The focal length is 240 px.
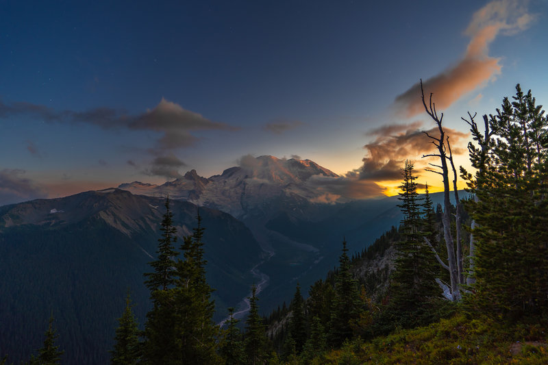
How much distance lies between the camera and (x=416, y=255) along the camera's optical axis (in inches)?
964

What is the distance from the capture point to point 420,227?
27.5 metres

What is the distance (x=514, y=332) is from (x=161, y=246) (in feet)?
84.0

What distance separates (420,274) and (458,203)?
13010mm

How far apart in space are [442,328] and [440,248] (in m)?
20.6

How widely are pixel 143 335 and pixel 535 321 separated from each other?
72.4 feet

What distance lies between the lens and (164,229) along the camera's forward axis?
24797mm

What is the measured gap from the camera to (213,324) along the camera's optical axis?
1992 centimetres

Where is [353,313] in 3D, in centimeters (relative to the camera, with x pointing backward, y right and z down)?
(-2878, 930, 1539)

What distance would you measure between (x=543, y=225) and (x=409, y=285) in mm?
16367

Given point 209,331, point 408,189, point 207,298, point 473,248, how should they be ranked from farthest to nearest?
point 408,189, point 207,298, point 209,331, point 473,248

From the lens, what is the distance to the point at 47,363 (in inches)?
1101

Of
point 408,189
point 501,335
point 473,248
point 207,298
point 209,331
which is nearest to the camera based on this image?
point 501,335

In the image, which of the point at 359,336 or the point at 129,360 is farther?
the point at 129,360

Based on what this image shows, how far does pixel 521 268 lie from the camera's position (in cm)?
1053

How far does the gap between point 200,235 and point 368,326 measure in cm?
1938

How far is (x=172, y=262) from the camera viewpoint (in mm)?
22688

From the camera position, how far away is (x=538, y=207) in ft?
34.7

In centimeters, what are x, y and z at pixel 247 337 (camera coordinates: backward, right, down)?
(-3875, -418, 2462)

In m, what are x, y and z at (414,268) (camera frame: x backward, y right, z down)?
(-24.47, 14.07, 8.56)

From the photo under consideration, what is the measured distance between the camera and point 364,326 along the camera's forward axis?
76.2ft

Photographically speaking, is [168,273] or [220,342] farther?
[168,273]

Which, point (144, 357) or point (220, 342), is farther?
point (220, 342)
